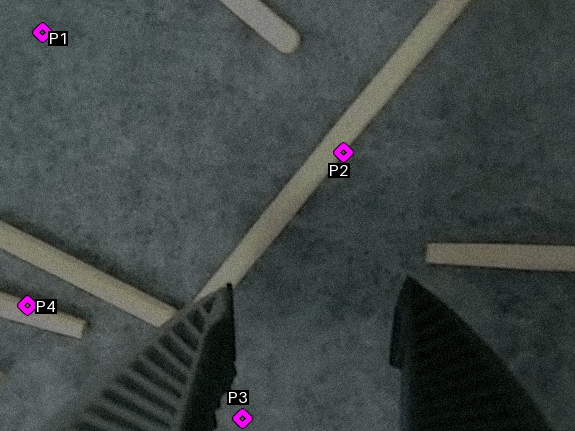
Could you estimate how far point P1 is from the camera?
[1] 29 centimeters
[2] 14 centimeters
2
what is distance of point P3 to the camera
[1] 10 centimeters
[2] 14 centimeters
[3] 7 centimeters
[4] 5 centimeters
2
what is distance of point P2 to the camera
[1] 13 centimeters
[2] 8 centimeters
1
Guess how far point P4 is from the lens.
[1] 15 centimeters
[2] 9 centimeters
1
